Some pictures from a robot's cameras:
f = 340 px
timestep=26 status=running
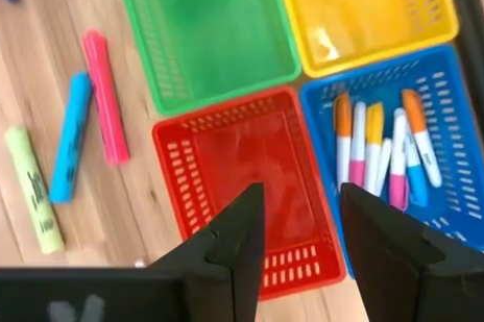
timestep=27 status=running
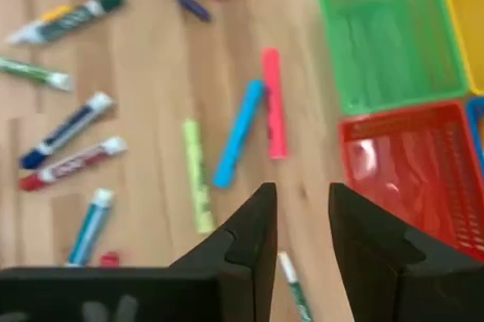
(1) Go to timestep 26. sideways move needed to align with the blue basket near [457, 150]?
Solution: Right 13.5 cm.
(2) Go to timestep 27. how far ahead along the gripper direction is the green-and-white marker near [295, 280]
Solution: Roughly 16.6 cm.
